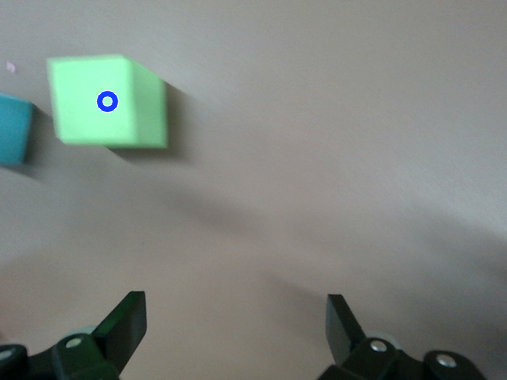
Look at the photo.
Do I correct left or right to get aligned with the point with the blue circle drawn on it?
Left.
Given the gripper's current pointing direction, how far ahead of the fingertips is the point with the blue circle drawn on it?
Looks like 2.5 in.
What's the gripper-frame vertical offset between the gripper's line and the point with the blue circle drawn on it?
It's 4.8 in up.
